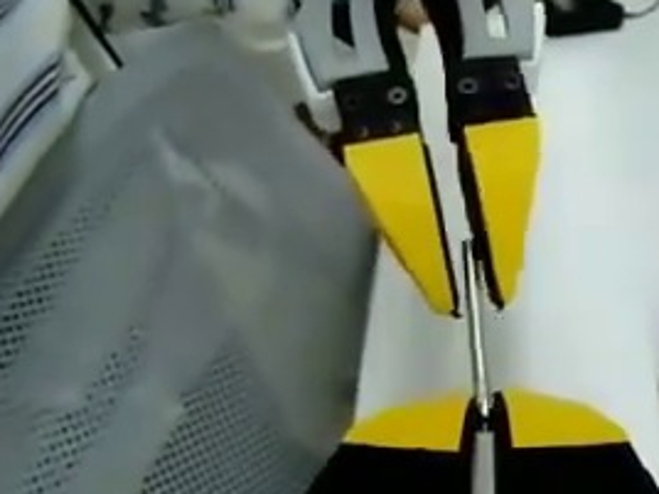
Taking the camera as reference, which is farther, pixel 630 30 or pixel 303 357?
pixel 630 30

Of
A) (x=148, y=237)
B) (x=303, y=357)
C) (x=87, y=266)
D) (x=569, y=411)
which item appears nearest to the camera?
(x=569, y=411)

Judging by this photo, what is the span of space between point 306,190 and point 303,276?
51 millimetres

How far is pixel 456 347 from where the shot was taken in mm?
239

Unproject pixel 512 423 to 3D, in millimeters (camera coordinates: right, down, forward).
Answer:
(34, 36, 96)

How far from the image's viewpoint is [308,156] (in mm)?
305

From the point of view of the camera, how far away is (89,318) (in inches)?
7.99

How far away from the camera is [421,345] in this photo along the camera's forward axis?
247 mm

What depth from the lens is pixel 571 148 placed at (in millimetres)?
304

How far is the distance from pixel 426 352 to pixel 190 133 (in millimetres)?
156

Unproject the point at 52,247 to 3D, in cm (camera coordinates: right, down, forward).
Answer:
(-12.0, 0.5, 20.2)

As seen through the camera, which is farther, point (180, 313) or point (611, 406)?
point (180, 313)

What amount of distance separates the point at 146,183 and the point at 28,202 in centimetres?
5.9

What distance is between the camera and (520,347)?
0.741 feet

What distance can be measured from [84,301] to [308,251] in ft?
0.412

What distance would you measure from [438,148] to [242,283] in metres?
0.176

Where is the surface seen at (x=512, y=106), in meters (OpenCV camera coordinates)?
(0.048, -0.037, 0.128)

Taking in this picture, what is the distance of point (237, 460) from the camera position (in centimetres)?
22.0

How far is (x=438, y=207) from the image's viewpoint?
0.130m

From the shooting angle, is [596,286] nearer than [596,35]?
Yes

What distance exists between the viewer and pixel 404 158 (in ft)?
0.421

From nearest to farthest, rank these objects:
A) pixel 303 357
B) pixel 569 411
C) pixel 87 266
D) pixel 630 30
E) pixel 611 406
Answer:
pixel 569 411 → pixel 611 406 → pixel 87 266 → pixel 303 357 → pixel 630 30

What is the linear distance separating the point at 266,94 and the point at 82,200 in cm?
12.7
